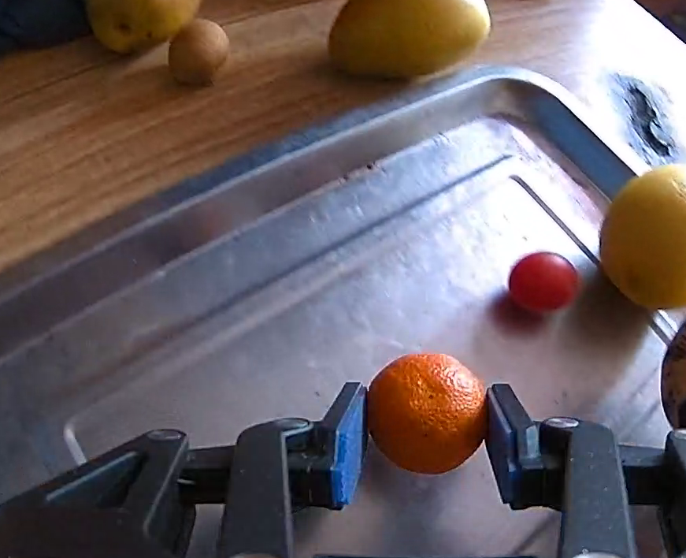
pixel x=352, y=288 z-depth (cm) ... 19.9
camera-to-tray @ x=28, y=310 distance (cm) ... 16.8
camera-to-pixel x=537, y=328 distance (cm) ... 20.3
pixel x=571, y=548 camera depth (cm) ... 6.3
sensor-to-pixel x=465, y=25 distance (cm) ... 23.1
pixel x=36, y=67 depth value (cm) ... 23.3
depth at pixel x=365, y=148 (cm) ... 22.3
